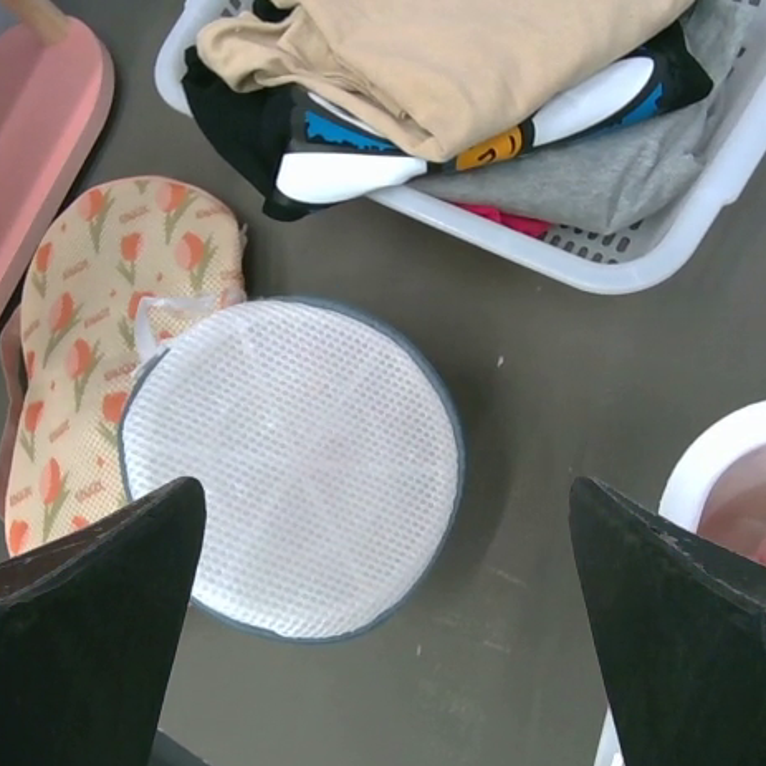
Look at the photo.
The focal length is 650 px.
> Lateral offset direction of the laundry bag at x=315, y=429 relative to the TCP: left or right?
Left
